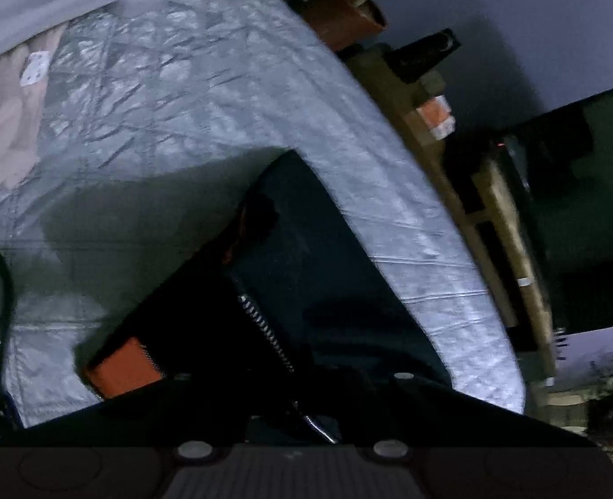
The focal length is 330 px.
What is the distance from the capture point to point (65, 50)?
163mm

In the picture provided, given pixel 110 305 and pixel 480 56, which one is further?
pixel 480 56

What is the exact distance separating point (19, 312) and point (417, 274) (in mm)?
374

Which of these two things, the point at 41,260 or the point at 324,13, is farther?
the point at 324,13

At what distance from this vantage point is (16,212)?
0.426 feet

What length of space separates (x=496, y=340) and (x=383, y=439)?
23.13 inches

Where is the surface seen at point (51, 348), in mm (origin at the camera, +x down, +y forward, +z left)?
(47, 127, 129)

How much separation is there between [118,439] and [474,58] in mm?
1285

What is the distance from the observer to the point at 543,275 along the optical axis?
1.14 m

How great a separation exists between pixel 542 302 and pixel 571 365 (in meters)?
1.01

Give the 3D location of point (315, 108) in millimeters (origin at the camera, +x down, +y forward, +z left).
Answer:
(-148, 329, -10)

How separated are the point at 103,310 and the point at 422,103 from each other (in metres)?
0.97

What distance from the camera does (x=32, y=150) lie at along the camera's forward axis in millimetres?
143

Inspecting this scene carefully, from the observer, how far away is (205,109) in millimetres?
235

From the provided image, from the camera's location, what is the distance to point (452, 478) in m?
0.05

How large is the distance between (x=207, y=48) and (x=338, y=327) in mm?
268

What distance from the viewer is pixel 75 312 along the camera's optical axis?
142 mm

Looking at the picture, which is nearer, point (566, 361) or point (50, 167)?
point (50, 167)

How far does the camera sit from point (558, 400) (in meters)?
1.47

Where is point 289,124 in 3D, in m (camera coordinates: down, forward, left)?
(-0.116, 0.295, 0.015)

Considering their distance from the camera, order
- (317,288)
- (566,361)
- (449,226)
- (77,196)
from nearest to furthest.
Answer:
(77,196)
(317,288)
(449,226)
(566,361)

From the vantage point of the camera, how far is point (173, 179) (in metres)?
0.20

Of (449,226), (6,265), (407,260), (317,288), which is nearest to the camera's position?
(6,265)
